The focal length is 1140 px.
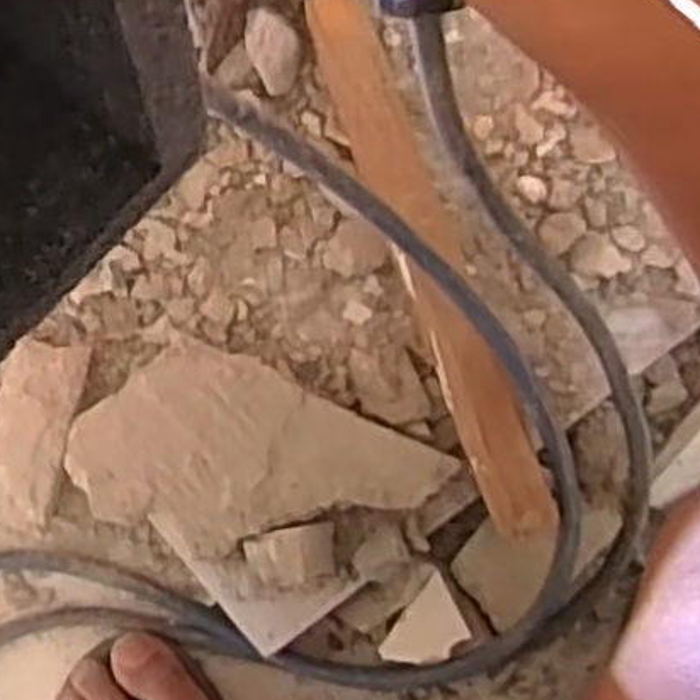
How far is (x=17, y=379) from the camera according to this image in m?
0.53

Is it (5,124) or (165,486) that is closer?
(5,124)

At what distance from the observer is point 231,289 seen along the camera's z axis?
0.55m

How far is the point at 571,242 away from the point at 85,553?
29.4cm

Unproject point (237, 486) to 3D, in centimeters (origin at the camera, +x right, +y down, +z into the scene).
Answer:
(-5.2, 6.3, 51.7)

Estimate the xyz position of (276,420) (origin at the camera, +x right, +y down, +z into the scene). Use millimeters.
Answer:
(-34, 32, 515)

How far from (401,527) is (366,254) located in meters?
0.13

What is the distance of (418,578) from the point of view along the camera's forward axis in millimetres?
569

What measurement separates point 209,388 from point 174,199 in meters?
0.10

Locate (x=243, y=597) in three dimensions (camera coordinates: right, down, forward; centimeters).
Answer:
(-5.3, 12.2, 55.5)

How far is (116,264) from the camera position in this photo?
1.771 ft

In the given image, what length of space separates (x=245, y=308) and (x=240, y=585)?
0.14 meters

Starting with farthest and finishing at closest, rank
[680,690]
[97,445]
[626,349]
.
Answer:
[626,349]
[97,445]
[680,690]

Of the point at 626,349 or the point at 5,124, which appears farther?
the point at 626,349

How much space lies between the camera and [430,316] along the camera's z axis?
0.52 metres

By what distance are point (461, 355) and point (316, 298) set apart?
3.19 inches

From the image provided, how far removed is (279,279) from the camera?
55.3 centimetres

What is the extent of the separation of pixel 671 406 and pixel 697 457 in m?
0.04

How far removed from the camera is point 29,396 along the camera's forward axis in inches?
20.64

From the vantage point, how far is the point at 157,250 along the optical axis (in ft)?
1.78

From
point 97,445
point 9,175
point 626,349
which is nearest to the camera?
point 9,175

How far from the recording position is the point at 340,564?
55.6cm

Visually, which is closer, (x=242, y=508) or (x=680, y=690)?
(x=680, y=690)
